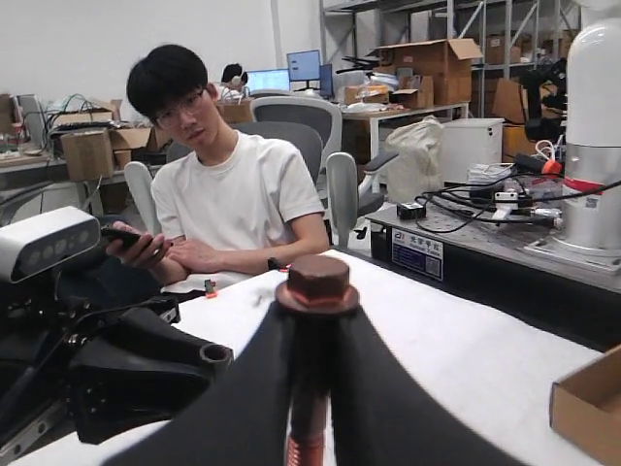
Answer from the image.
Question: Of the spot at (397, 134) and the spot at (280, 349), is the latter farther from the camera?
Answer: No.

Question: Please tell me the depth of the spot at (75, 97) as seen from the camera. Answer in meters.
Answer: 3.13

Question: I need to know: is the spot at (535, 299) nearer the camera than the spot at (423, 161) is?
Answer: Yes.

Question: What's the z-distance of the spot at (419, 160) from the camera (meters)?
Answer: 3.43

